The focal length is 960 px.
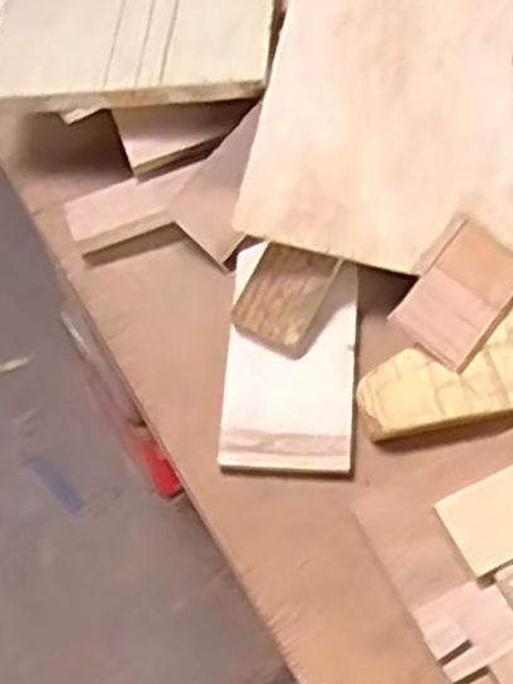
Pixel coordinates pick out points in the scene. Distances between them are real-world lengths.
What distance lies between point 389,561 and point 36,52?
0.468 metres

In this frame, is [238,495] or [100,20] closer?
[238,495]

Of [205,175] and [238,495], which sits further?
[205,175]

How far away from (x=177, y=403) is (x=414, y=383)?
16.4 centimetres

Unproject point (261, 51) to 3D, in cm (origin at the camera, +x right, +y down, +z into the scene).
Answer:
(0.4, -21.1, 70.5)

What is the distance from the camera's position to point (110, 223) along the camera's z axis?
72.4 centimetres

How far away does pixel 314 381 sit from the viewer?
0.658m

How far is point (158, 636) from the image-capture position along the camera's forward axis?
4.487 ft

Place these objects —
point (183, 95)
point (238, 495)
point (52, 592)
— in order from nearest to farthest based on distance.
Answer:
point (238, 495)
point (183, 95)
point (52, 592)

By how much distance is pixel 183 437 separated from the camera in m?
0.654

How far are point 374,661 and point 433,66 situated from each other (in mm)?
418

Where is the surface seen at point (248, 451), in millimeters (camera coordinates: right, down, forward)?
(-5, 73, 639)

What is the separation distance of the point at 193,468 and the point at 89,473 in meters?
0.852

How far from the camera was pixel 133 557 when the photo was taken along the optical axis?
1418 mm

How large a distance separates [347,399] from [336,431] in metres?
0.024

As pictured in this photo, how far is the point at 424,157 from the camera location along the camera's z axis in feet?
2.251

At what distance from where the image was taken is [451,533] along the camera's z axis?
58.4 centimetres

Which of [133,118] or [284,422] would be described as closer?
[284,422]

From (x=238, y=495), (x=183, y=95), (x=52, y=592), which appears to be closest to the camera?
(x=238, y=495)

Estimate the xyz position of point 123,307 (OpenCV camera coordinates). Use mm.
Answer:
(-99, -26, 710)

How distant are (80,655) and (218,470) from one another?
859mm

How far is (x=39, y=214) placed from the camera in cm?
74.3

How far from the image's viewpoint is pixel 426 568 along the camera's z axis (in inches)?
22.80
